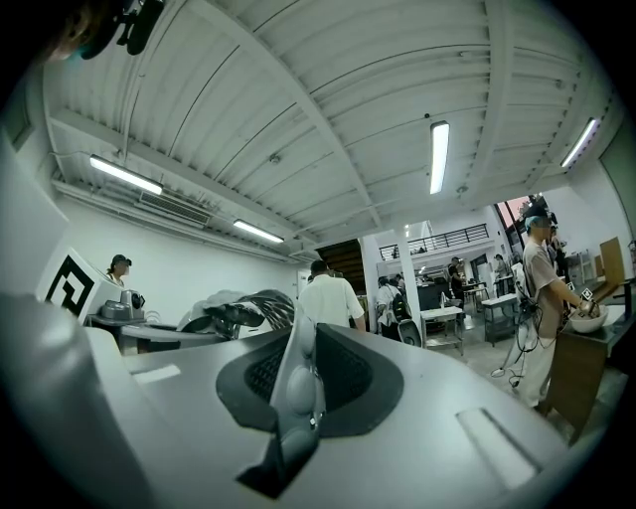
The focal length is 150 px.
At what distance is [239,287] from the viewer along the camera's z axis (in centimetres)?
341.5

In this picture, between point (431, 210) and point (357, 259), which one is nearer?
point (431, 210)

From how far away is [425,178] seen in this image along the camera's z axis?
1902 millimetres

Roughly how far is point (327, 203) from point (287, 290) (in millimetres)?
3239

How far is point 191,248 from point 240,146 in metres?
2.446

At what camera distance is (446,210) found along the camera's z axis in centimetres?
242.4

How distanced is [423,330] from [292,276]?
401.6cm

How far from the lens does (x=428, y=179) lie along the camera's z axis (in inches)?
75.37

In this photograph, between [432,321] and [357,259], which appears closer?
[432,321]

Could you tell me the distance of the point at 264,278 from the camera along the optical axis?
4.100 meters

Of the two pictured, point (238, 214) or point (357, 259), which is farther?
point (357, 259)

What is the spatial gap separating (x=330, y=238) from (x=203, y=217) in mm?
2742

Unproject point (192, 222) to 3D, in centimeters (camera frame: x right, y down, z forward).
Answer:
(-226.3, -53.4, 221.5)

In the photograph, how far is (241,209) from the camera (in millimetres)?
2212

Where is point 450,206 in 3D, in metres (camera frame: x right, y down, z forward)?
(2.662, -0.918, 2.384)

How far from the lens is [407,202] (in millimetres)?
2519

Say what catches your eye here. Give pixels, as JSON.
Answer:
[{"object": "mat", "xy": [348, 377]}]

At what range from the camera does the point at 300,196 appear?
232.2 centimetres
